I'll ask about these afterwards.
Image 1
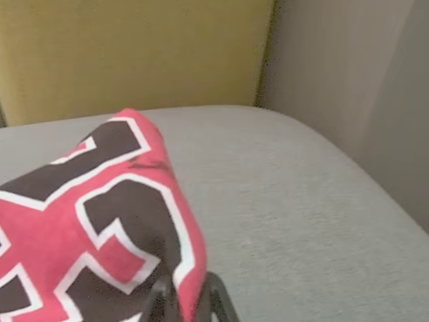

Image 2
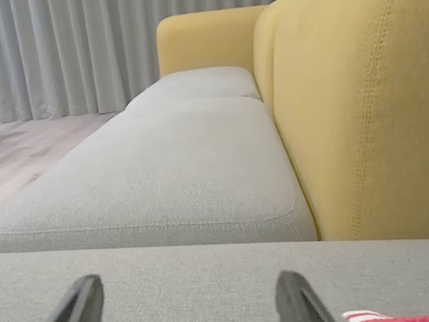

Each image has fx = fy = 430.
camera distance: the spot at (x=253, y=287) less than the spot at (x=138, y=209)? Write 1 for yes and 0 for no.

1

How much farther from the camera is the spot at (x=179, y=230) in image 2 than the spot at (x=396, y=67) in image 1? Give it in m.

0.229 metres

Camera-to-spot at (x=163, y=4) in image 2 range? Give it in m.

Around 3.795 metres

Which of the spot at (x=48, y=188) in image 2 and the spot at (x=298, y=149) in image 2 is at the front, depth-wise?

The spot at (x=48, y=188) in image 2

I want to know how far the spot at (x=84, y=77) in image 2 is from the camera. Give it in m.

Around 3.949 metres

